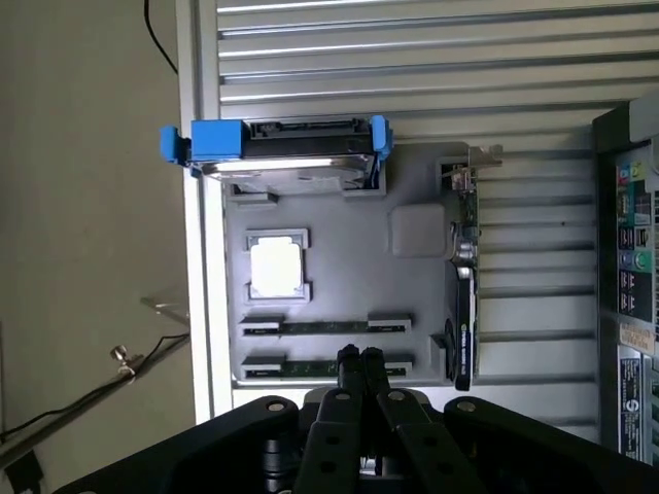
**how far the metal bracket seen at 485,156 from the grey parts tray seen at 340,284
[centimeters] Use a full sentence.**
The real-world distance between the metal bracket seen at 485,156 and the grey parts tray seen at 340,284 is approximately 17.0 centimetres.

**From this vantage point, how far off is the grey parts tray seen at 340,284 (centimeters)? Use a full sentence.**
The grey parts tray seen at 340,284 is at a depth of 35.6 centimetres.

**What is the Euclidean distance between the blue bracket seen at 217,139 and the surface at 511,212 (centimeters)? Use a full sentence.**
A string stretched from the blue bracket seen at 217,139 to the surface at 511,212 would measure 26.1 centimetres.

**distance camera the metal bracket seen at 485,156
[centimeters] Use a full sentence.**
The distance between the lens and the metal bracket seen at 485,156 is 23.0 centimetres.

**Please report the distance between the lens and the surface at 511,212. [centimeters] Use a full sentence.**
The z-distance from the camera to the surface at 511,212 is 35.1 centimetres.

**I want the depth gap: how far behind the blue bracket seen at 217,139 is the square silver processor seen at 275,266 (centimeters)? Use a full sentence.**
The square silver processor seen at 275,266 is more remote from the camera than the blue bracket seen at 217,139 by 14.0 centimetres.

